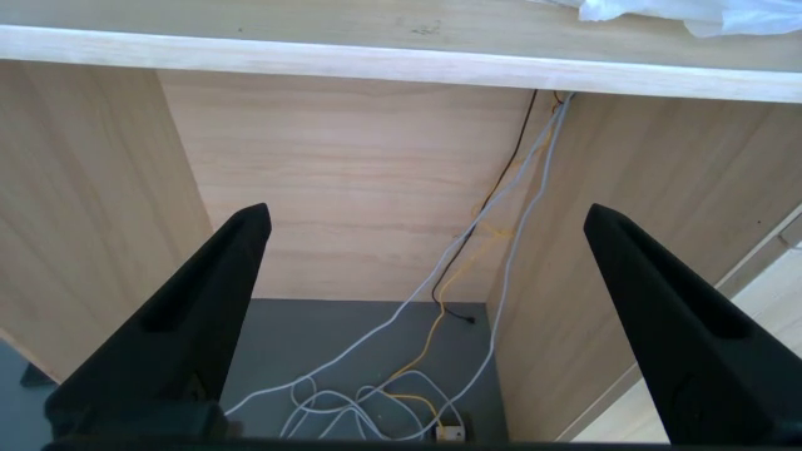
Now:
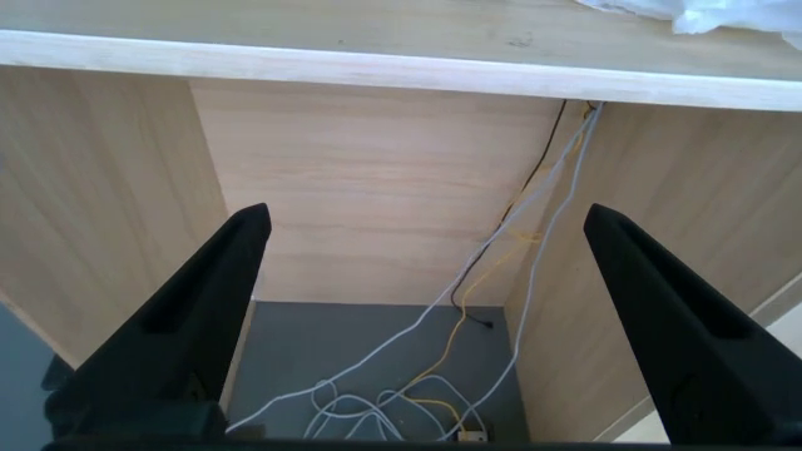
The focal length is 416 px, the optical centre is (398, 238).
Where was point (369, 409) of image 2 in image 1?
[347, 404]
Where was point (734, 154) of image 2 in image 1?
[684, 145]
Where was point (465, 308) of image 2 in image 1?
[443, 304]
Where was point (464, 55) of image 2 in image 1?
[366, 41]
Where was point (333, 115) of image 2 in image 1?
[304, 111]
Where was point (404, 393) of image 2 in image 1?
[383, 389]
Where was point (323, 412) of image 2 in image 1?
[302, 408]
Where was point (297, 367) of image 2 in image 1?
[277, 363]
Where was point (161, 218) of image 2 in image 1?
[127, 212]
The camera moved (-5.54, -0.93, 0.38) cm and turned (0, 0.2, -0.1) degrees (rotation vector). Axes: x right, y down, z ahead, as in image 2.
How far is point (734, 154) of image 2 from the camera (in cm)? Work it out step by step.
Match in image 1: (684, 145)
Lens distortion: small
With the camera's turn undone = (684, 145) rotated by (0, -0.2, 0.1) degrees = (682, 146)
Disparity in x = 682 - 734 = -52 px
Pixels from centre = 682 - 398 = 284 px
Depth = (focal length * move right - pixels from centre * move ahead) / disparity = (416 * (-5.54) - 284 * 0.38) / (-52) = (-2304.64 - 107.92) / (-52) = -2412.56 / (-52) = 46.4 cm
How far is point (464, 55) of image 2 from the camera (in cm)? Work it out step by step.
Match in image 1: (366, 41)
Lens distortion: small
With the camera's turn undone = (366, 41) rotated by (0, -0.2, 0.1) degrees = (365, 41)
Disparity in x = 365 - 464 = -99 px
Pixels from centre = 365 - 398 = -33 px
Depth = (focal length * move right - pixels from centre * move ahead) / disparity = (416 * (-5.54) - (-33) * 0.38) / (-99) = (-2304.64 - (-12.54)) / (-99) = -2292.1 / (-99) = 23.2 cm
